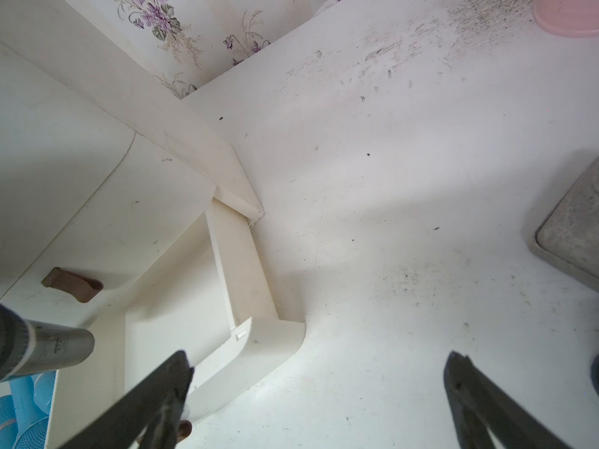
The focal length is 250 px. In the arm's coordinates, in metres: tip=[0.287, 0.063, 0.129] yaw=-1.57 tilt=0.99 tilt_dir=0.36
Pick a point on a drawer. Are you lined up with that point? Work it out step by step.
Drawer: pixel (239, 264)
Going straight down, the gripper lands at: (389, 358)
Gap right in the picture ≈ -0.115 m
Gap up in the picture ≈ 0.070 m
Picture right, in the arm's axes = (cos(yaw), sin(yaw)) = (cos(-1.57), sin(-1.57)) = (0.001, -1.000)
Picture up, in the arm's axes = (-sin(yaw), cos(yaw)) = (1.000, 0.001)
Move = gap right * picture right + gap up * picture up = -0.115 * (0.001, -1.000) + 0.070 * (1.000, 0.001) = (0.070, 0.115) m
Goal = tip + move = (0.287, 0.063) + (0.070, 0.115) = (0.357, 0.178) m
Distance to move = sqrt(0.070^2 + 0.115^2) = 0.135 m
Lined up (within 0.02 m)? 0.135 >= 0.02, so no
